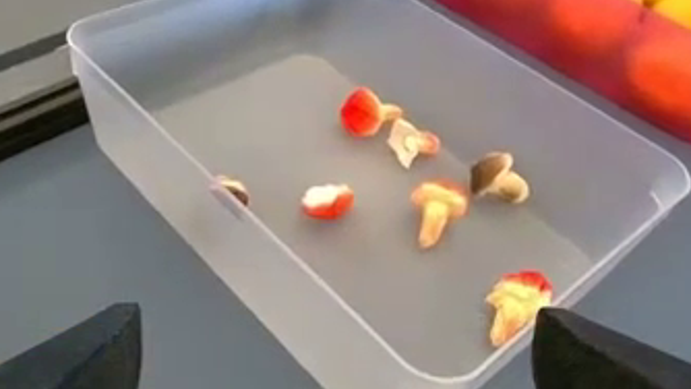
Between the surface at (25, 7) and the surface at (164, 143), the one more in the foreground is the surface at (164, 143).
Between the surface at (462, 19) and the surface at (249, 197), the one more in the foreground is the surface at (249, 197).
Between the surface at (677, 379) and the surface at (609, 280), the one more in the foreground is the surface at (677, 379).
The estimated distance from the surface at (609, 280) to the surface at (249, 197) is 18.9 centimetres.
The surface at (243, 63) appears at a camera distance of 42.4 centimetres.
